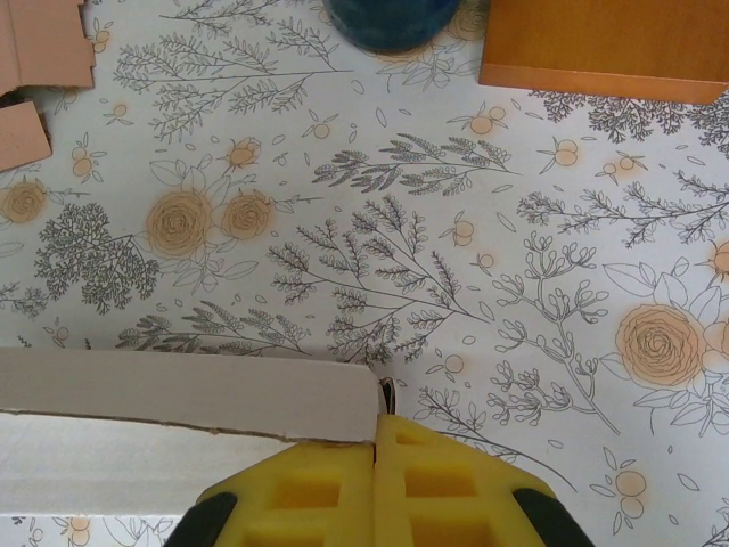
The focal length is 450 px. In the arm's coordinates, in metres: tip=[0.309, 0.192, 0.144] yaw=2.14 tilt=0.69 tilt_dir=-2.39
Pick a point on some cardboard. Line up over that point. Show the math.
Cardboard: at (47, 50)
Spot straight below the gripper: (411, 406)
Gap right in the picture: about -0.217 m
Gap up in the picture: about 0.215 m
Picture right, in the arm's axes = (cos(yaw), sin(yaw)) = (cos(2.14), sin(2.14)) = (-0.539, 0.842)
Picture up, in the arm's axes = (-sin(yaw), cos(yaw)) = (-0.842, -0.539)
Move = gap right * picture right + gap up * picture up = -0.217 * (-0.539, 0.842) + 0.215 * (-0.842, -0.539) = (-0.064, -0.299) m
New position = tip + move = (0.309, 0.192) + (-0.064, -0.299) = (0.245, -0.107) m
Distance to move = sqrt((-0.064)^2 + (-0.299)^2) = 0.306 m
Lined up before moving (within 0.02 m)? 0.306 >= 0.02, so no
